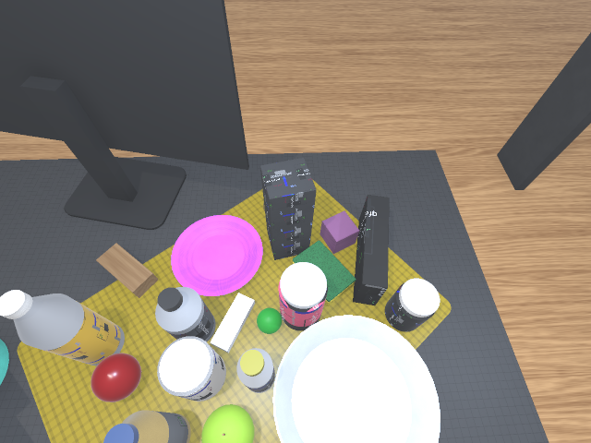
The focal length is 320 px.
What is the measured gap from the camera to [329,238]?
2.052 ft

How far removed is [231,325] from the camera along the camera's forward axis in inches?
21.55

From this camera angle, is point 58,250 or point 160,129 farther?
point 58,250

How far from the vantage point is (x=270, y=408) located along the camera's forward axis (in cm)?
49.7

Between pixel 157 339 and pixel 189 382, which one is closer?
pixel 189 382

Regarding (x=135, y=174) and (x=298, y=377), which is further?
(x=135, y=174)

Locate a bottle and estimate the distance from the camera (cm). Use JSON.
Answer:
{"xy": [256, 370], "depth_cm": 40.4}

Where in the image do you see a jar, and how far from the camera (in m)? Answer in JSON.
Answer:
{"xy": [302, 295], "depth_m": 0.456}

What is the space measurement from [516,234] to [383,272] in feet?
4.04

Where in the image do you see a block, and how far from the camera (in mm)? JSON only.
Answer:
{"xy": [339, 232], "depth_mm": 608}

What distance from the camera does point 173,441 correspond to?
0.41 m

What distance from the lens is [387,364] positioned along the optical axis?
1.741 feet

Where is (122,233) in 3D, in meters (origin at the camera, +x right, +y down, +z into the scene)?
(-0.353, 0.025, 0.658)

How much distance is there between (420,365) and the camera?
49.7 cm

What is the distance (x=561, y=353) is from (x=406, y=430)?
3.470 ft

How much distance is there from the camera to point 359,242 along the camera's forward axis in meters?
0.62

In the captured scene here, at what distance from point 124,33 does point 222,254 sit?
1.258 ft

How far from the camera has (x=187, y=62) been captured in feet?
1.35

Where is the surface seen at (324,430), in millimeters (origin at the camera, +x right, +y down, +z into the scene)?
(43, 311, 480)

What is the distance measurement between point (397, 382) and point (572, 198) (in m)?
1.59
